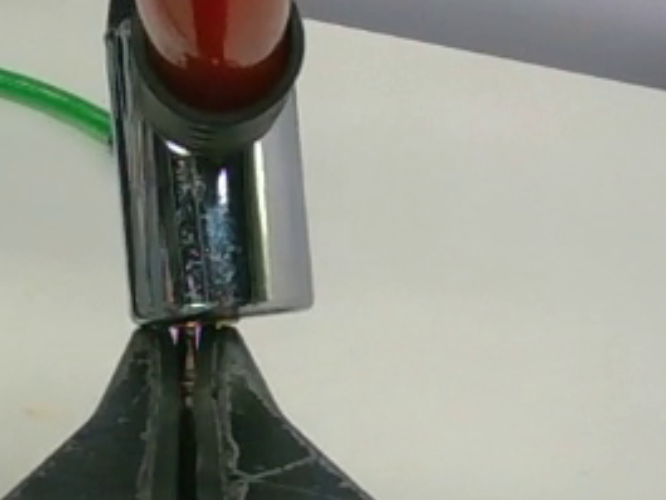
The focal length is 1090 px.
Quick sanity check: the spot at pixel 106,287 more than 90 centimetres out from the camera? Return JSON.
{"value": false}

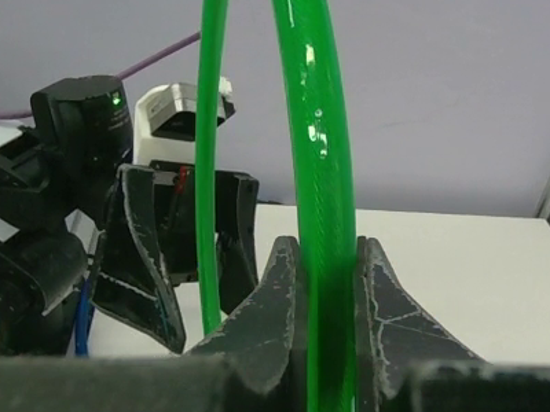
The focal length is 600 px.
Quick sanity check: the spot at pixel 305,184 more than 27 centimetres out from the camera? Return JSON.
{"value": false}

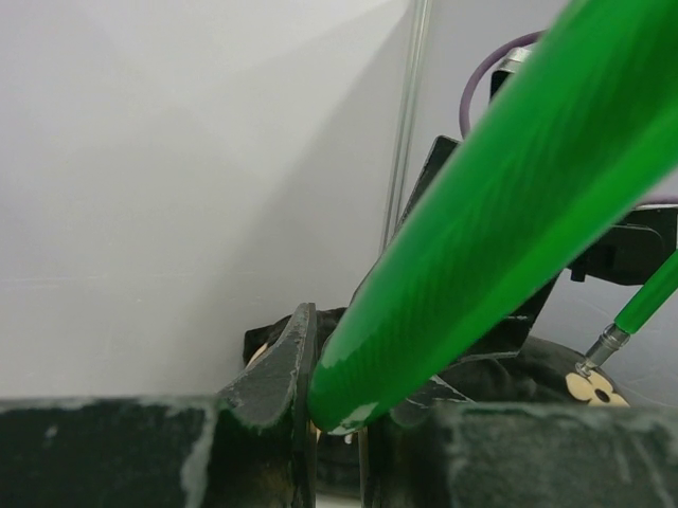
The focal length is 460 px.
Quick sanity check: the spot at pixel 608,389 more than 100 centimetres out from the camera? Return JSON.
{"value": false}

